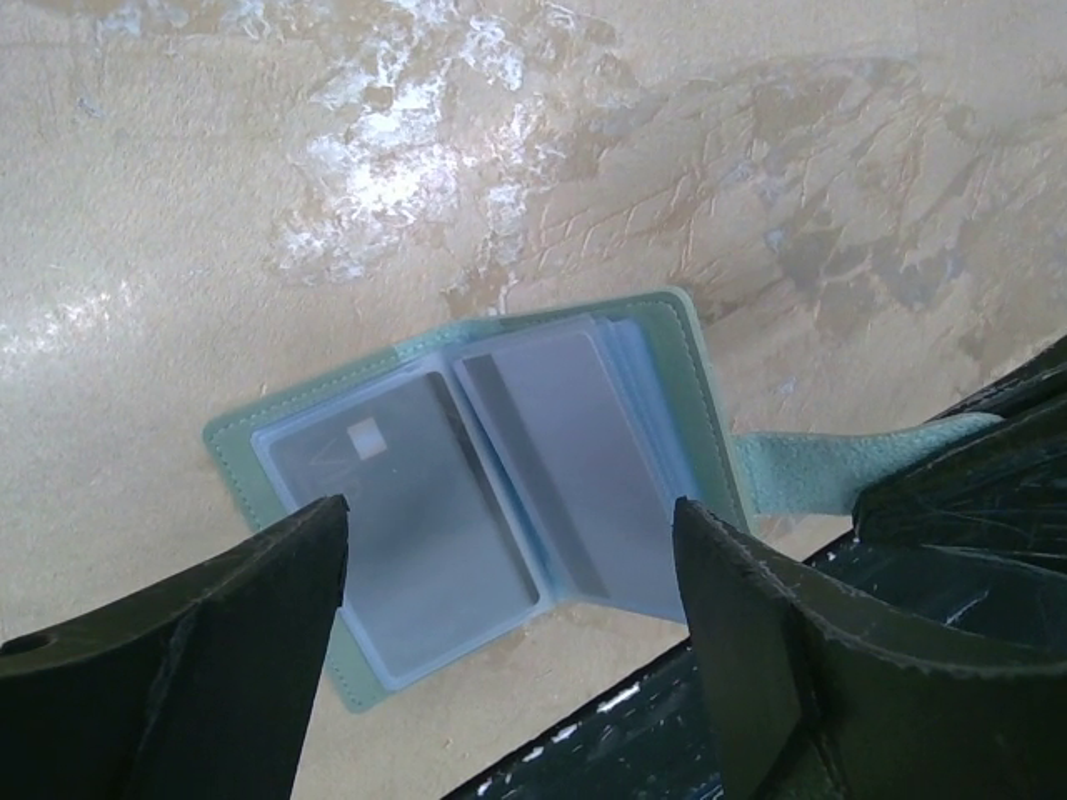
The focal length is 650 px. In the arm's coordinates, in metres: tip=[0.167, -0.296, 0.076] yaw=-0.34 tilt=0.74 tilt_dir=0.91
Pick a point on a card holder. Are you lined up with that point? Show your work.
Card holder: at (512, 457)
Where the gripper would land if lowered straight down: (464, 458)
Error right in the image ≈ 0.013 m
Error up in the image ≈ 0.002 m
Image right, in the arm's axes = (cos(yaw), sin(yaw)) = (cos(-0.34), sin(-0.34)) = (0.943, -0.333)
Image up, in the arm's axes = (-sin(yaw), cos(yaw)) = (0.333, 0.943)
Move = error right × image right + error up × image up = 0.013 × (0.943, -0.333) + 0.002 × (0.333, 0.943) = (0.013, -0.002) m
Goal = tip + move = (0.167, -0.296) + (0.013, -0.002) = (0.180, -0.298) m
Length of the move = √(0.013² + (-0.002)²) = 0.013 m
Lined up (within 0.02 m)? 0.013 < 0.02, so yes
